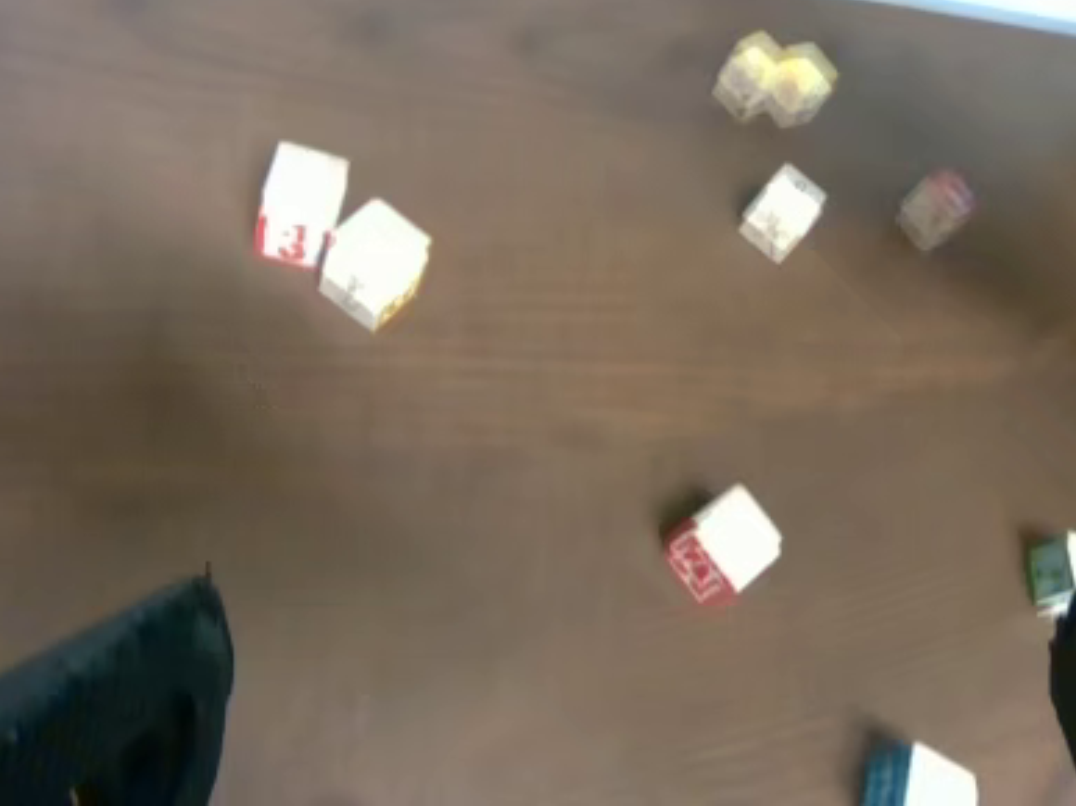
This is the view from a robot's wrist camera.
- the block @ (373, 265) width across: 4.0 centimetres
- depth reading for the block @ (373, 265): 36.6 centimetres
